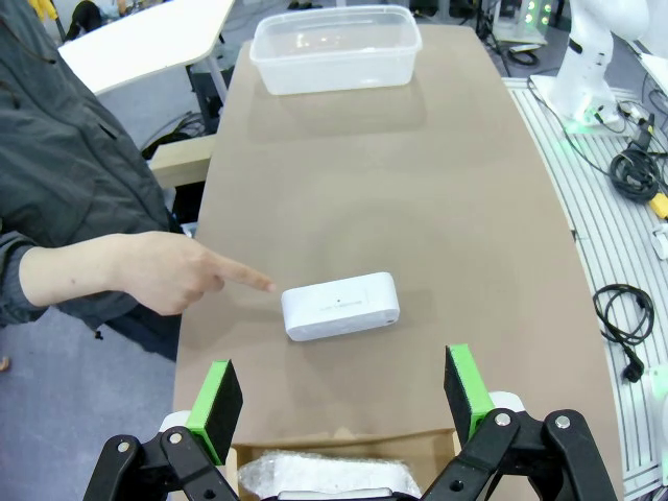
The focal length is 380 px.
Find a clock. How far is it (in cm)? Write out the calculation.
Pixel: (341, 305)
Opposite edges: (284, 317), (396, 297)
Size in pixels = √((396 − 284)² + (317 − 297)²) = 114 px
True size ≈ 13.0 cm
Depth = focal length × true size / size in pixels = 380 × 13.0 / 114 = 43.3 cm
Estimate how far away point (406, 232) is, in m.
0.55
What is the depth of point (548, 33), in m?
2.37
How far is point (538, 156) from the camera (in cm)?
60.0
